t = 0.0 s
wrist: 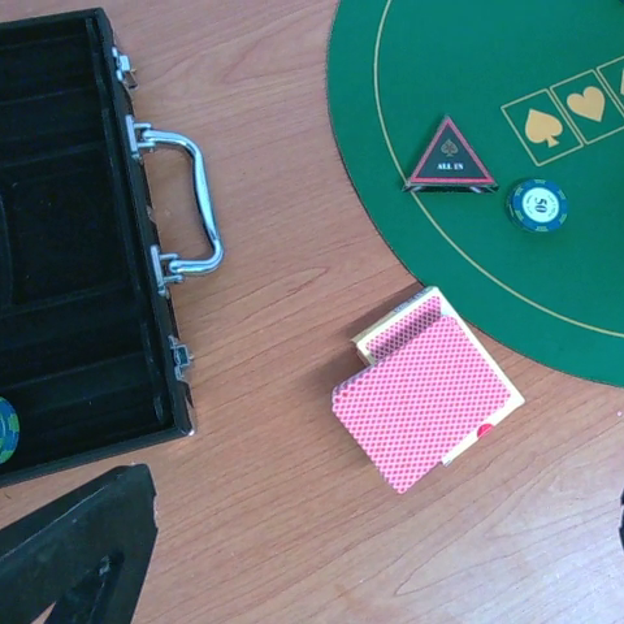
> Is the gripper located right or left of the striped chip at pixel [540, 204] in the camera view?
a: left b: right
a
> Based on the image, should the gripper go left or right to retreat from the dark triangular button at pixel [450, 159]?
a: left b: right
a
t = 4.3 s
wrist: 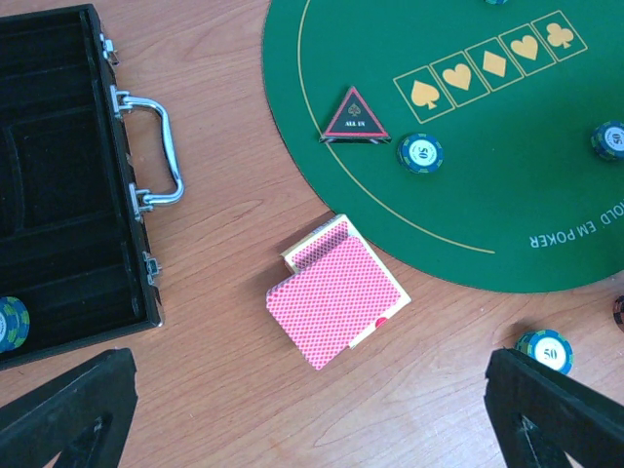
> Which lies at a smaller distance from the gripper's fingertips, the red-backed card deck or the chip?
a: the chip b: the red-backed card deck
b
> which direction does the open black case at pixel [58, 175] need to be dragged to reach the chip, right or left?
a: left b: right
b
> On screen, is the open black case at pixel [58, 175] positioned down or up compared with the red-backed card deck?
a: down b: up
b
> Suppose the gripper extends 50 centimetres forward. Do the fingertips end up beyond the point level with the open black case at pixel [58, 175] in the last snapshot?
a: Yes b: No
a
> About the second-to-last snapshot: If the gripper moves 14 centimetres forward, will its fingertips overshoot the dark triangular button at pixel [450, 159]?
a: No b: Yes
a
